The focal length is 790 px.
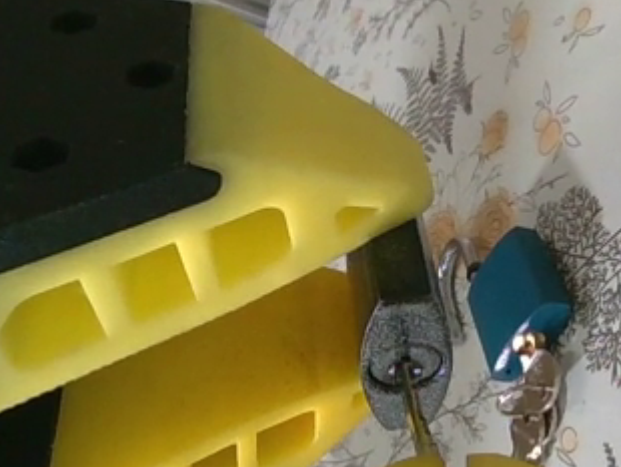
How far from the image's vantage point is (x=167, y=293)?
9.8cm

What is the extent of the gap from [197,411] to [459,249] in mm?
184

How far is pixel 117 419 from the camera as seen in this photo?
122 mm

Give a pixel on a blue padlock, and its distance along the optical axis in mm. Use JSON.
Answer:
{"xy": [513, 295], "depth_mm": 236}

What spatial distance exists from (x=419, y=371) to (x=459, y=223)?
0.202 meters

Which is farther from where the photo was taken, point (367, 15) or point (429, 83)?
point (367, 15)

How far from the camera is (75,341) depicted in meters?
0.095

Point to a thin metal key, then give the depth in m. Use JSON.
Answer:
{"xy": [417, 417], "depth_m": 0.109}

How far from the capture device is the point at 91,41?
10.4 centimetres

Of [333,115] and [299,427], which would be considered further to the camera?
[299,427]

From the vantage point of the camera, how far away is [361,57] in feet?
1.540

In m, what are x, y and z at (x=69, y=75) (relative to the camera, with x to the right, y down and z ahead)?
(-0.028, -0.019, 0.099)

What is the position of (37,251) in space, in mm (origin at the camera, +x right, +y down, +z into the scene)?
(-27, 2, 84)

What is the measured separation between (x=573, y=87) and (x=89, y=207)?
208 mm

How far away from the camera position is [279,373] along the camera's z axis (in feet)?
0.412

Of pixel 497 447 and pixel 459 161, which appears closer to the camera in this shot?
pixel 497 447

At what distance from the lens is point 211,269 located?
97 millimetres

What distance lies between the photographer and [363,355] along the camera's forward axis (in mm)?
110
